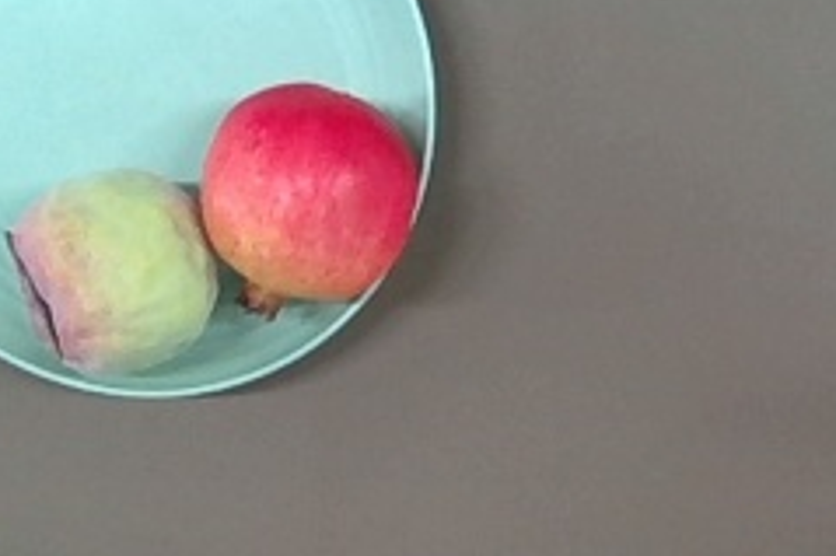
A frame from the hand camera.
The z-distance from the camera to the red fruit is 47.8 cm.
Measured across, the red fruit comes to 7.8 cm.
